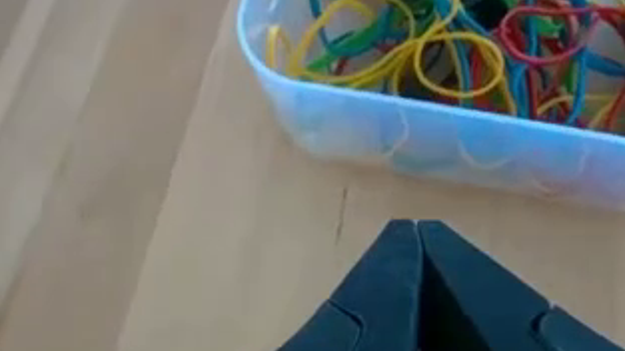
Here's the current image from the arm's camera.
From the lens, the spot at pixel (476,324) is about 0.07 metres away.
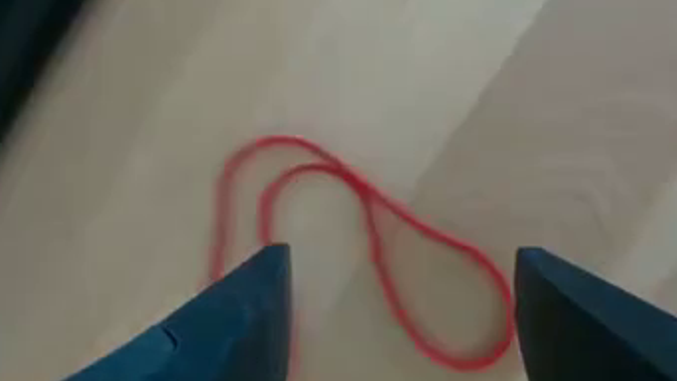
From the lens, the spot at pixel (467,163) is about 0.16 metres away.
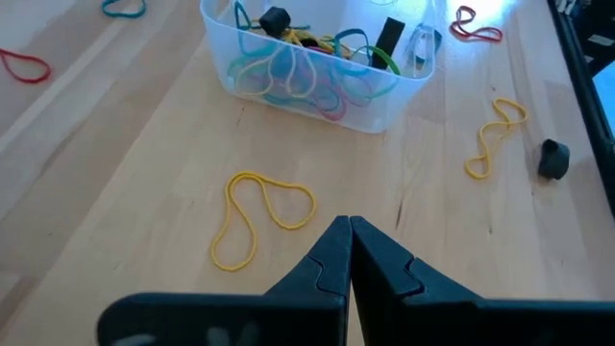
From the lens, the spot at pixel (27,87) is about 0.27 metres away.
